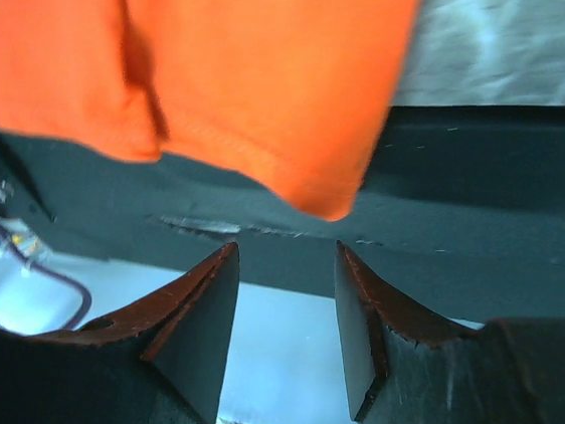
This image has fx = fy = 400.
lens-to-surface at (237, 14) distance	12.5 cm
distance camera to the surface at (417, 19)	11.3 cm
the surface at (235, 10) depth estimate	12.4 cm
nearer to lens (the surface at (512, 168) / the surface at (258, 187))	the surface at (512, 168)
depth to the surface at (487, 140)	12.9 cm
distance the surface at (512, 168) to the surface at (237, 14)	10.6 cm
distance camera to the surface at (206, 351)	10.3 cm
line length the surface at (417, 19) to the surface at (258, 187)	10.1 cm
